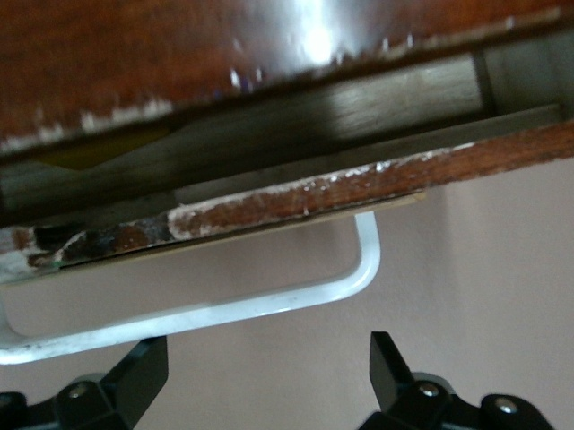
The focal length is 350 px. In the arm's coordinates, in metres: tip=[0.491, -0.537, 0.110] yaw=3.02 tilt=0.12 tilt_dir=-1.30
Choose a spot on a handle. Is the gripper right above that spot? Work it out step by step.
Handle: at (233, 309)
Where the gripper would land: (284, 298)
Gap right in the image ≈ -0.009 m
Gap up in the image ≈ 0.026 m (measured parallel to the ground, though from here the point appears below the landing spot)
Image right, in the arm's axes = (cos(yaw), sin(yaw)) = (cos(3.02), sin(3.02)) = (-0.993, 0.121)
Image up, in the arm's axes = (-sin(yaw), cos(yaw)) = (-0.121, -0.993)
Move = gap right * image right + gap up * image up = -0.009 * (-0.993, 0.121) + 0.026 * (-0.121, -0.993) = (0.006, -0.027) m
Goal = tip + move = (0.491, -0.537) + (0.006, -0.027) = (0.497, -0.564) m
Distance to move = sqrt(0.006^2 + (-0.027)^2) = 0.028 m
Lined up (within 0.02 m)? 0.028 >= 0.02, so no
